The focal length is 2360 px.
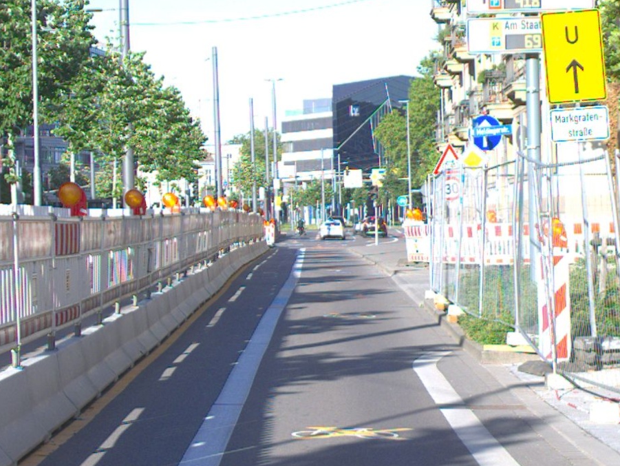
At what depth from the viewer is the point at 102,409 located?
1865 cm

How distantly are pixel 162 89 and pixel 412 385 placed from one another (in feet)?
158

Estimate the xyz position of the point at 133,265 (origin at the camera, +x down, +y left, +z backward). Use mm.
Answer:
(324, 1808, -24210)

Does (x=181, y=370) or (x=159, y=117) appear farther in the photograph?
(x=159, y=117)

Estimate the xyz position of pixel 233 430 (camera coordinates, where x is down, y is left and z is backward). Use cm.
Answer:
(149, 58, -1788)

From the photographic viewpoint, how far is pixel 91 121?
50057 millimetres

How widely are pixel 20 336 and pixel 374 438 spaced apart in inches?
126

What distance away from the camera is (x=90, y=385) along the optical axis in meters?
18.8

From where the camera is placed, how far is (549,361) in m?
24.6

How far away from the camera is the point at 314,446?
1664 cm

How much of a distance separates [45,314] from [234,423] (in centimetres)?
243

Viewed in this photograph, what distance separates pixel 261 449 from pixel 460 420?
3.00 meters

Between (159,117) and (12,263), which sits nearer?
(12,263)

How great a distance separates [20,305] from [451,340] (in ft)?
50.6

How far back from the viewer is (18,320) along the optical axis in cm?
1537

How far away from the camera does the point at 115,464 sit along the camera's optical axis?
50.3 ft

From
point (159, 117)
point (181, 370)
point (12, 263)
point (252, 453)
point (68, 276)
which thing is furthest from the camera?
point (159, 117)

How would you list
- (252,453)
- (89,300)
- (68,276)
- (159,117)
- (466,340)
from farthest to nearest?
(159,117) → (466,340) → (89,300) → (68,276) → (252,453)

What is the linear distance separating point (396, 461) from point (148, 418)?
4.05 m

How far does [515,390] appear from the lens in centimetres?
2230

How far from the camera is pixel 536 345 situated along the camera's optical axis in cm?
2464

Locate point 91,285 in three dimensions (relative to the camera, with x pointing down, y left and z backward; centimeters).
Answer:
(44, 184, -1988)
